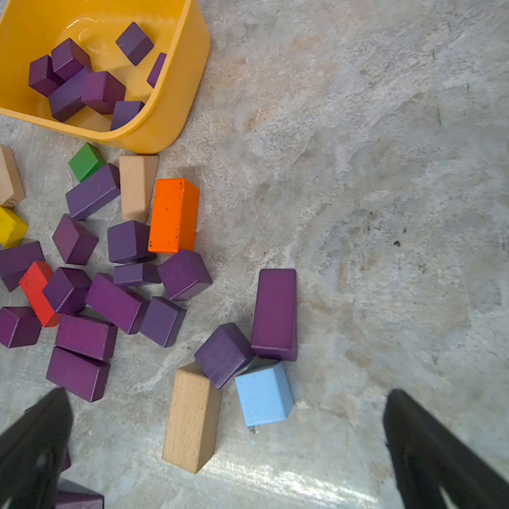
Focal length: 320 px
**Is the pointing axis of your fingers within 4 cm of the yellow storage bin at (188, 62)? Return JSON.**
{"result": false}

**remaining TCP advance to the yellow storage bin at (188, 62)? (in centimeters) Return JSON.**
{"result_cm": 26.6}

